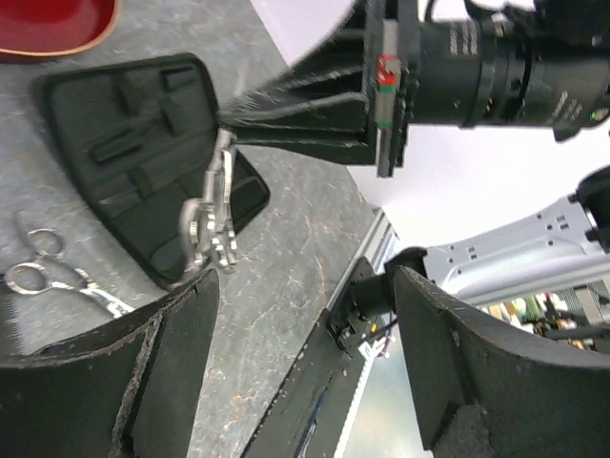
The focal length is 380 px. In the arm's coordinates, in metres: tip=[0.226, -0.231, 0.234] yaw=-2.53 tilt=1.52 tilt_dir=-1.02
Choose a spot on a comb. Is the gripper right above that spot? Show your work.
Comb: pixel (11, 339)
Going straight down, the gripper lands at: (76, 376)
Offset right in the image ~ -0.048 m
Offset up in the image ~ 0.015 m
Image right, in the arm's axes = (cos(yaw), sin(yaw)) = (cos(-2.53), sin(-2.53)) = (-0.819, -0.574)
Image up, in the arm's axes = (-sin(yaw), cos(yaw)) = (0.574, -0.819)
Move = offset right * image right + offset up * image up = -0.048 * (-0.819, -0.574) + 0.015 * (0.574, -0.819) = (0.048, 0.015) m
Goal = tip + move = (0.226, -0.231) + (0.048, 0.015) = (0.274, -0.216) m
Distance to move = sqrt(0.048**2 + 0.015**2) = 0.050 m
Lined up (within 0.02 m)? 0.050 >= 0.02, so no
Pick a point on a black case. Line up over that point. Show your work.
Black case: pixel (132, 124)
Going straight down, the gripper lands at: (76, 376)
Offset right in the image ~ -0.037 m, ignoring height (the point only appears right of the landing spot because of the viewpoint)
Offset up in the image ~ 0.224 m
Image right, in the arm's axes = (cos(yaw), sin(yaw)) = (cos(-2.53), sin(-2.53)) = (-0.819, -0.574)
Image up, in the arm's axes = (-sin(yaw), cos(yaw)) = (0.574, -0.819)
Move = offset right * image right + offset up * image up = -0.037 * (-0.819, -0.574) + 0.224 * (0.574, -0.819) = (0.159, -0.162) m
Goal = tip + move = (0.226, -0.231) + (0.159, -0.162) = (0.385, -0.393) m
Distance to move = sqrt(0.159**2 + (-0.162)**2) = 0.227 m
Lined up already (within 0.02 m)? 0.227 >= 0.02, so no
